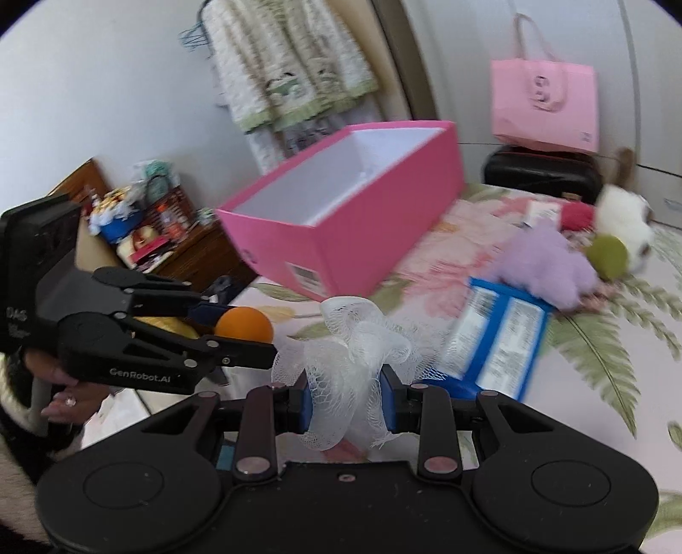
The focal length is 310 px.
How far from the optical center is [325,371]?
0.13 m

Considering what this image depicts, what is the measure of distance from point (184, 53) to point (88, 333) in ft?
5.42

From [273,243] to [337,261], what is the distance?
3.05 inches

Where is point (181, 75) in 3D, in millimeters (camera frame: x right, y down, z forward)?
(-790, -1088, 1084)

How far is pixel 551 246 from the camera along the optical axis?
0.765 ft

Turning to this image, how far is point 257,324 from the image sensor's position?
218 mm

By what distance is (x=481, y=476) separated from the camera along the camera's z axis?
0.05 metres

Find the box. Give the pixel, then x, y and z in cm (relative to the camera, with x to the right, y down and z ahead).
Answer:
(358,213), at (1.2, -8.2, 28.8)

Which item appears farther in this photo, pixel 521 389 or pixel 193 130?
pixel 193 130

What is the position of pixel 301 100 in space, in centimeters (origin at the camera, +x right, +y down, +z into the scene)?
(-15.2, -68.5, 91.7)

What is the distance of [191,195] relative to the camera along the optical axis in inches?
54.34

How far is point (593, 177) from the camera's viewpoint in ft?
1.97

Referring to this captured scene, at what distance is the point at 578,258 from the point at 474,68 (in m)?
0.90

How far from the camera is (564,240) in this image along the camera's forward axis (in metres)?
0.24

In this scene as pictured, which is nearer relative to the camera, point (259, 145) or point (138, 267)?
point (259, 145)

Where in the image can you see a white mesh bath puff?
[356, 354]

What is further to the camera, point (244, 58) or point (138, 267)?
point (138, 267)

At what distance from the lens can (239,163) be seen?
1483 mm

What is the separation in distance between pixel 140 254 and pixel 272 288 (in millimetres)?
1019
